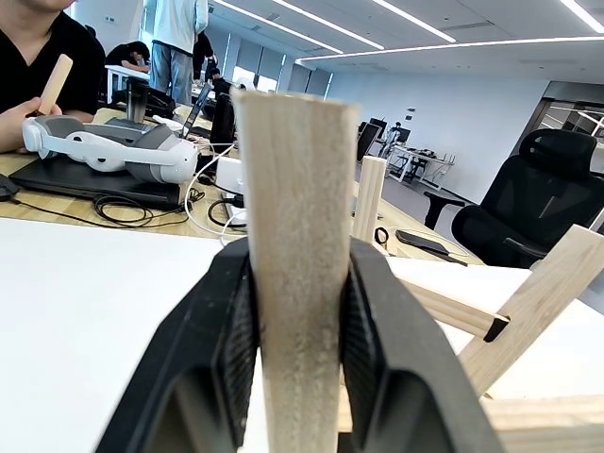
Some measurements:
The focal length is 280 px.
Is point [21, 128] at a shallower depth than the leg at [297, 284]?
no

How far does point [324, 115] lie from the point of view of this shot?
It's roughly 0.060 m from the lens.

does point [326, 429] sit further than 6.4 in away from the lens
no

